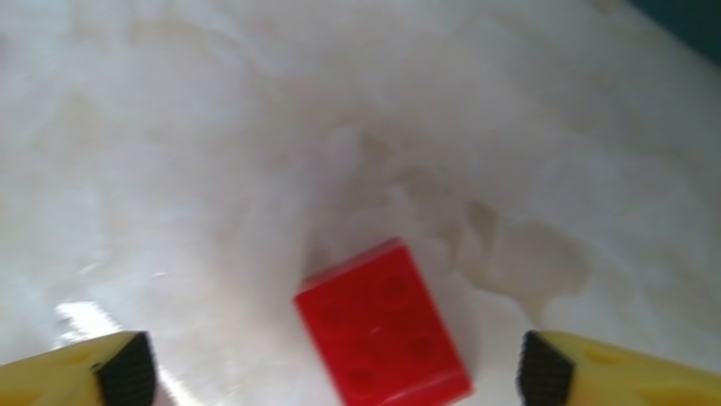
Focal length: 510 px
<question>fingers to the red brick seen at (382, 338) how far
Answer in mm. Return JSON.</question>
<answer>{"estimate_mm": 33}</answer>
